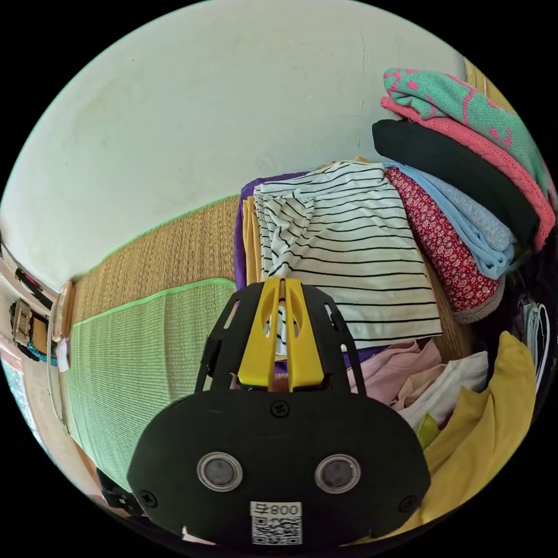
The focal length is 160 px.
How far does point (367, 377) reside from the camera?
0.231m

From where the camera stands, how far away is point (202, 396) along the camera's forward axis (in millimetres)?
46

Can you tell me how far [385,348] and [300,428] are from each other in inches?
10.94

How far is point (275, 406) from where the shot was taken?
0.151 feet

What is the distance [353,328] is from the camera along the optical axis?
236mm

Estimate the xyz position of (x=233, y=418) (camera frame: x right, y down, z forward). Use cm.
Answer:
(-1.6, 4.3, 4.1)

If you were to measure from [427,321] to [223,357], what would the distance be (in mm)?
326

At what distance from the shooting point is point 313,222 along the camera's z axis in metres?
0.335

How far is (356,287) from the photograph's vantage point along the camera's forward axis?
261 mm

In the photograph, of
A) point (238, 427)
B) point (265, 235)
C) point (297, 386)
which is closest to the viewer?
point (238, 427)

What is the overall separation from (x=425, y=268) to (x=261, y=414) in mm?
374

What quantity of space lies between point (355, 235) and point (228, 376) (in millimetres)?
331

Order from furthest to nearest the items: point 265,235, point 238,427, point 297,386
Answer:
1. point 265,235
2. point 297,386
3. point 238,427

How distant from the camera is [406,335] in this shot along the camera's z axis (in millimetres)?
225

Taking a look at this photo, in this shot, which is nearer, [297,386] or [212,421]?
[212,421]

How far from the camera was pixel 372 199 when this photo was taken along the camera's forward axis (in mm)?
330

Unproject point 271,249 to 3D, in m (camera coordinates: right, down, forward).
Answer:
(-0.020, -0.060, 0.280)

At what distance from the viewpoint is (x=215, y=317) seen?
1.146 ft

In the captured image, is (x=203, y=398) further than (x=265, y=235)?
No

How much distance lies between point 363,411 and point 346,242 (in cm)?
30.8

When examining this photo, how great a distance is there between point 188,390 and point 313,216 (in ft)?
1.570

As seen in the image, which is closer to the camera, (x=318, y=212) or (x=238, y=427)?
(x=238, y=427)

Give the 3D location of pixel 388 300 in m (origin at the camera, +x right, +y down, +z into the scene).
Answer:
(0.181, 0.027, 0.244)
